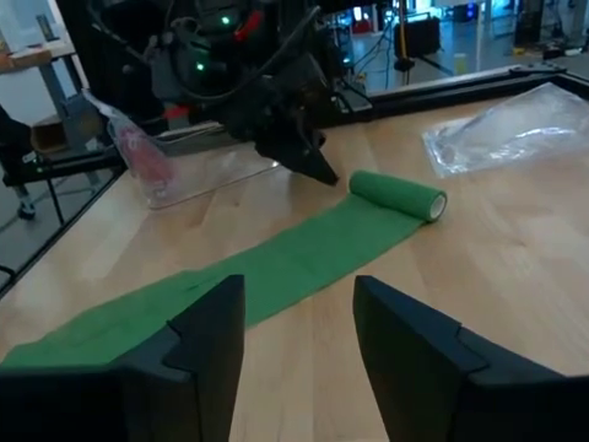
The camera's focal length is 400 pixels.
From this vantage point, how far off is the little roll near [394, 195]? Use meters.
That's 0.398 m.
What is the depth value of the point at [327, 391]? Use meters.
Somewhere near 0.241 m.
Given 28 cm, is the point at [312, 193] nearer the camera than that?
Nope
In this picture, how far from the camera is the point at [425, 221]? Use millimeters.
Around 382 mm.
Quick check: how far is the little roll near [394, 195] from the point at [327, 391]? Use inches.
8.5 in
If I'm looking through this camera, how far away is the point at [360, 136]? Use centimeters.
61.3 cm.
